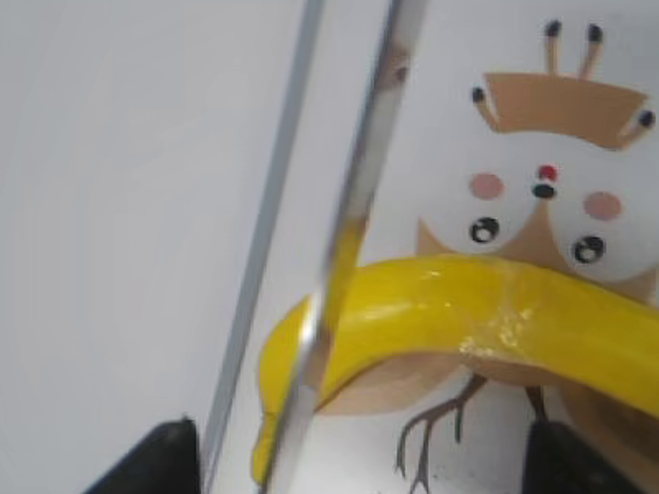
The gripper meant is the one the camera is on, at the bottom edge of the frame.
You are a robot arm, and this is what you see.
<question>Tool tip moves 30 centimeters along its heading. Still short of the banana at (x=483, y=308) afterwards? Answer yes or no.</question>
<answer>No</answer>
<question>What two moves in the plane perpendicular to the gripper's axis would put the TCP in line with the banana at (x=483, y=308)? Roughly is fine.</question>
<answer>In the gripper frame, pointing the fingers straight at the banana at (x=483, y=308) calls for a shift of 4 centimeters right and 4 centimeters down.</answer>
